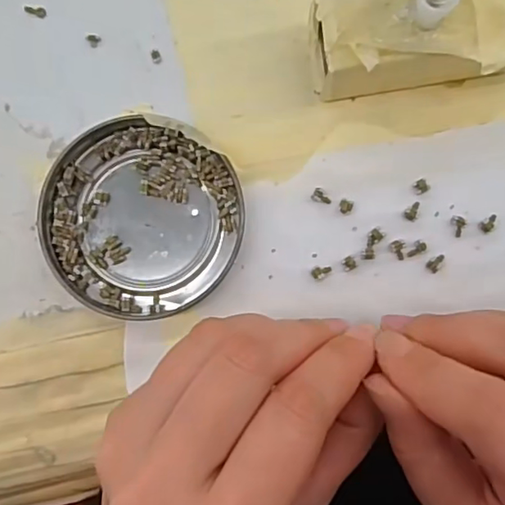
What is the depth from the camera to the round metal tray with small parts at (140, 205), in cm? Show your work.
Edges: (36, 218), (244, 217)
Real size across the line of sight ≈ 8.4 cm
Apparent size = √((244 − 36)² + (218 − 217)²) = 208 px
Focal length ≈ 580 px
Distance from the camera = focal length × real size / apparent size = 580 × 8.4 / 208 = 23.4 cm
